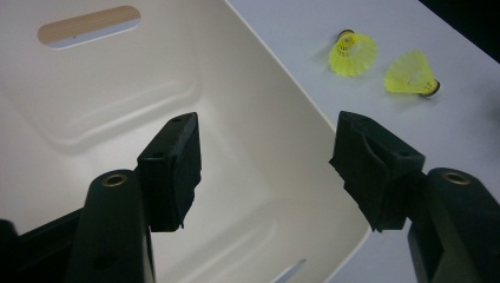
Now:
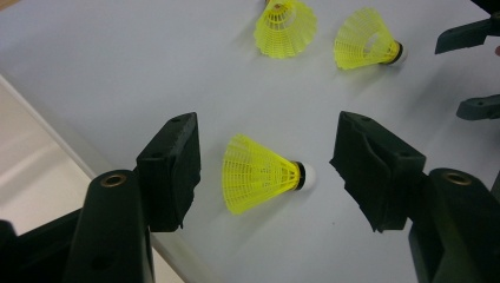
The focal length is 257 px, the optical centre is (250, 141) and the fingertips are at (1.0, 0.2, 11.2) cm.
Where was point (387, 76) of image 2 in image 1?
[425, 105]
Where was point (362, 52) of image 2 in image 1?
[407, 83]
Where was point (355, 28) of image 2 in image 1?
[404, 65]
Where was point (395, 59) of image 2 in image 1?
[433, 93]
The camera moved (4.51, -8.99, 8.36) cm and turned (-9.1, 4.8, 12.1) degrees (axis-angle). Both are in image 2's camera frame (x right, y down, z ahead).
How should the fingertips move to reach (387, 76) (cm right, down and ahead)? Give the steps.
In image 1: (425, 105)
Lens distortion: small
Corrected for the turn = (425, 105) rotated by (9.1, -4.8, -12.1) degrees = (387, 31)
Shift in y = 31 − 76 = -45 px
Pixels from centre = 31 − 141 = -110 px
Depth = (focal length × move down − pixels from centre × move ahead) ÷ shift = (257 × (-8.99) − (-110) × 8.36) ÷ (-45) = (-2310.43 − (-919.6)) ÷ (-45) = -1390.83 ÷ (-45) = 30.9 cm
Right of the camera ≈ 16.7 cm
Down from the camera ≈ -8.0 cm
Offset = (right, down, depth) − fingertips = (16.7, -8.0, 30.9) − (1.0, 0.2, 11.2) = (15.7, -8.2, 19.7) cm
Between the fingers? no
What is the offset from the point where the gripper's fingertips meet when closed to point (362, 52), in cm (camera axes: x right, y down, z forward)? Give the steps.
In image 1: (407, 83)
Lens distortion: small
Corrected for the turn = (407, 83) rotated by (9.1, -4.8, -12.1) degrees = (367, 12)
Shift in y = 12 − 52 = -40 px
Pixels from centre = 12 − 141 = -129 px
Depth = (focal length × move down − pixels from centre × move ahead) ÷ shift = (257 × (-8.99) − (-129) × 8.36) ÷ (-40) = (-2310.43 − (-1078.44)) ÷ (-40) = -1231.99 ÷ (-40) = 30.8 cm
Right of the camera ≈ 13.6 cm
Down from the camera ≈ -10.8 cm
Offset = (right, down, depth) − fingertips = (13.6, -10.8, 30.8) − (1.0, 0.2, 11.2) = (12.6, -11.0, 19.6) cm
Between the fingers? no
